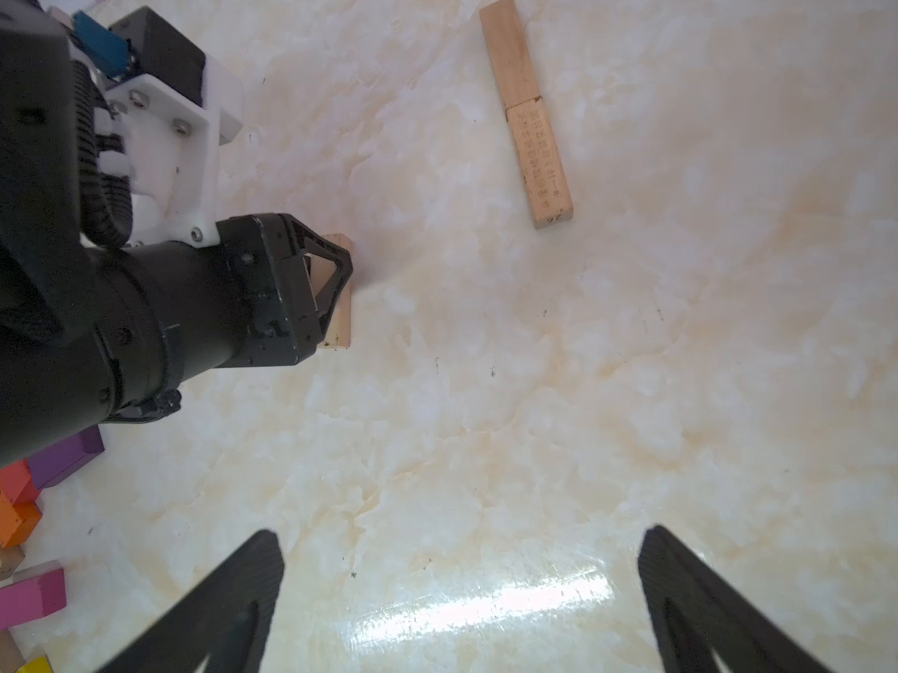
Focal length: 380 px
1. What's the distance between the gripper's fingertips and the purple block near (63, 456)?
387 mm
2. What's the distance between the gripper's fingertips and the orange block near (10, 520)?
440 mm
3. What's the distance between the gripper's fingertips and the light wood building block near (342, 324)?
203 mm
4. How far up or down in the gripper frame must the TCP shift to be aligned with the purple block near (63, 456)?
down: 134 mm
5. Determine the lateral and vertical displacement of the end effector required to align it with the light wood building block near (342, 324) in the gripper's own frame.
left: 81 mm / down: 28 mm
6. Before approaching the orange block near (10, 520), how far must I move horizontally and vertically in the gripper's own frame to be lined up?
left: 370 mm / down: 183 mm
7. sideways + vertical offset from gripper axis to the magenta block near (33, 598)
left: 333 mm / down: 220 mm
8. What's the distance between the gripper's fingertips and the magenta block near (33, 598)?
416 mm
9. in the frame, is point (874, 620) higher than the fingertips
no
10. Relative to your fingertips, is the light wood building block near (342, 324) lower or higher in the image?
higher
